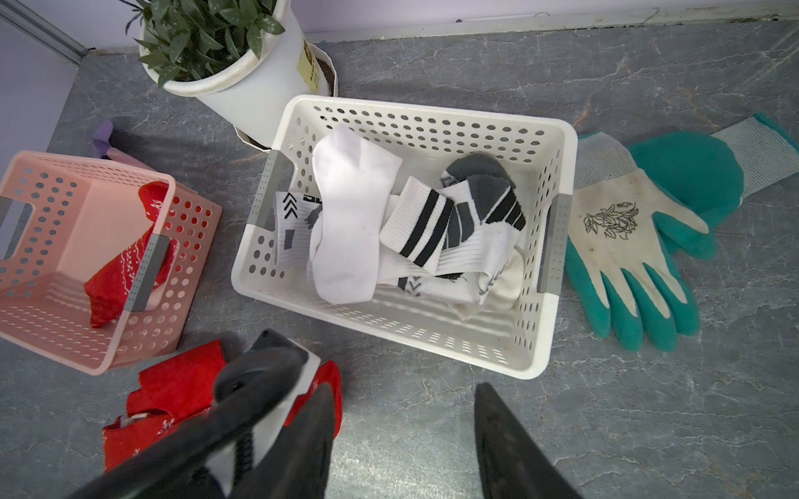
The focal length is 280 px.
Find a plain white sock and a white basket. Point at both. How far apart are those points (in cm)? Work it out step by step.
Plain white sock: pixel (356, 169), depth ~ 29.1 cm
White basket: pixel (500, 342), depth ~ 29.1 cm
Difference in the image plane ~ 22.5 cm
Depth difference = 29.1 - 29.1 = 0.0 cm
Distance = sqrt(difference in the image plane**2 + depth difference**2) = sqrt(22.5**2 + 0.0**2) = 22.5 cm
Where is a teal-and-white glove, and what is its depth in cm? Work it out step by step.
Position in the image: (633, 293)
Edges: (629, 348), (648, 178)
Apparent size = sqrt((648 - 629)**2 + (348 - 178)**2) = 171 px
Actual size ~ 15.2 cm
Distance from the camera = focal length * actual size / apparent size = 280 * 15.2 / 171 = 24.9 cm
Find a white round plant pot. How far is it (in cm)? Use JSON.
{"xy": [248, 92], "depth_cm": 28.2}
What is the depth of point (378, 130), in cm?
32.5
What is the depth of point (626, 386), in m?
0.266
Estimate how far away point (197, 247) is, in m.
0.367
